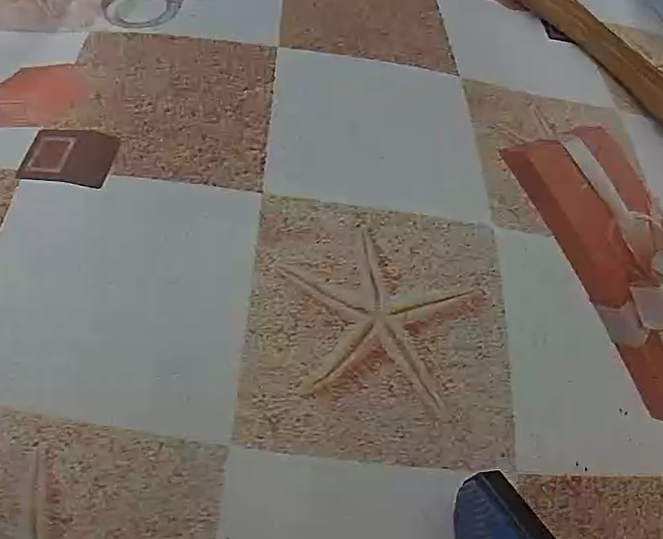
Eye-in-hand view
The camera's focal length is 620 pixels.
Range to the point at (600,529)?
Roughly 11.8 cm.
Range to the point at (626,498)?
Roughly 12.3 cm.
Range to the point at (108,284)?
Roughly 13.0 cm.
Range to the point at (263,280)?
Roughly 13.8 cm.
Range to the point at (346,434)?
Roughly 12.1 cm.
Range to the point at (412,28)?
Roughly 21.3 cm.
